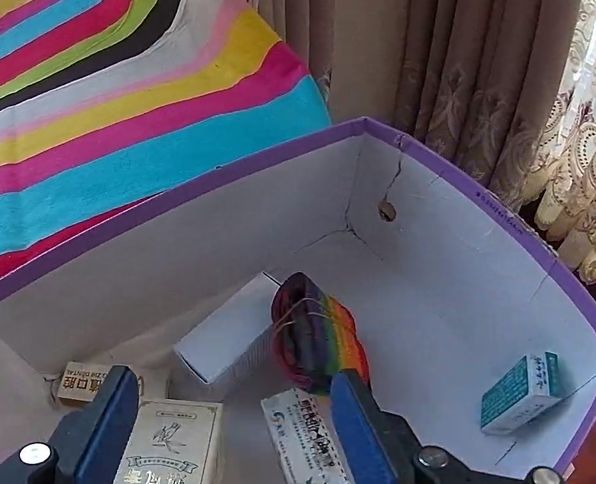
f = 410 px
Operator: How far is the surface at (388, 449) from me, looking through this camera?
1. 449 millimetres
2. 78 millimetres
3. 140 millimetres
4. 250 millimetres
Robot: 2
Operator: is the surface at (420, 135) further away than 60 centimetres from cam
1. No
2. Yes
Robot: 2
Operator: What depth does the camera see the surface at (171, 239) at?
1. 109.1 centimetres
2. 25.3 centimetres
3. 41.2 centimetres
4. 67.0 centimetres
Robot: 2
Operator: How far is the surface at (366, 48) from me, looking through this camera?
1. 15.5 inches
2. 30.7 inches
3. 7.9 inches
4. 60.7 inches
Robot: 2
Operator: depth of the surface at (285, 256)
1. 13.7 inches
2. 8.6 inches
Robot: 1
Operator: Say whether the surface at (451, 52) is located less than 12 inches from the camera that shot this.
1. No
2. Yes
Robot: 1
